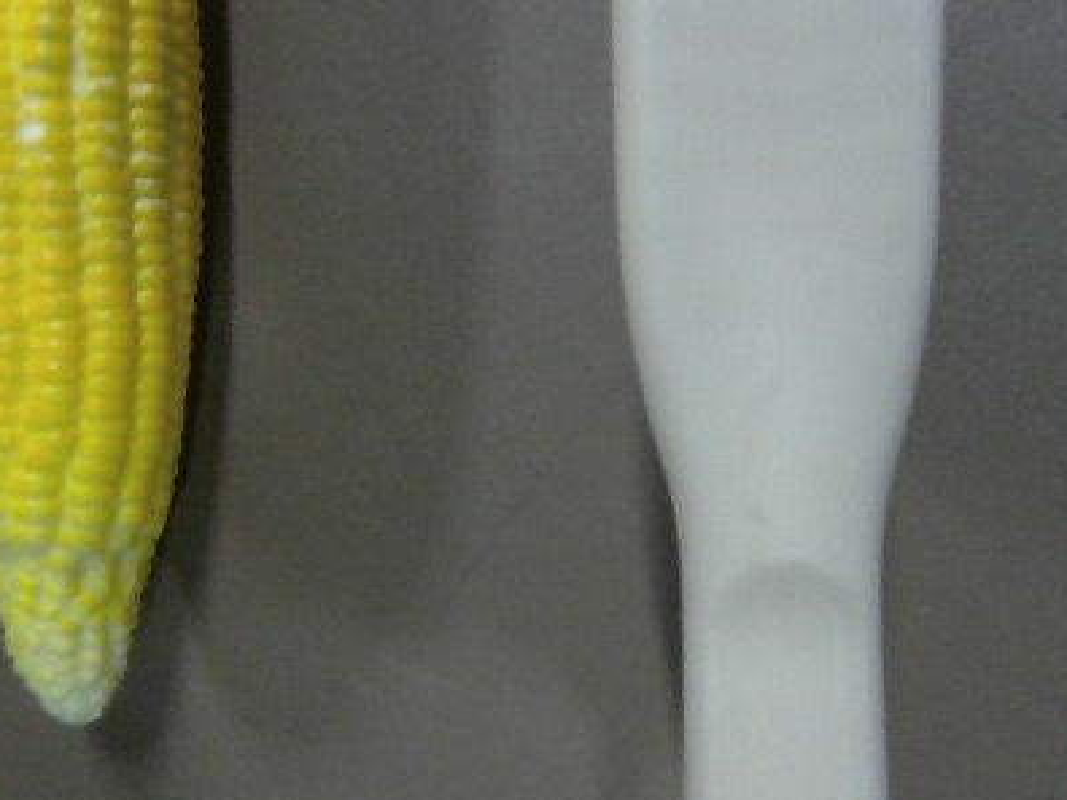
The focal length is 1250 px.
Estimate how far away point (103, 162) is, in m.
0.21
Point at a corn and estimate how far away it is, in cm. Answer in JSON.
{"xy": [49, 187], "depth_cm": 20.9}
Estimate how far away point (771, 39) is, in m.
0.12
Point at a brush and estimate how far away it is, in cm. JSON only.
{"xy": [774, 214], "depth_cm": 12.1}
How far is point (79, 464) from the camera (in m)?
0.21
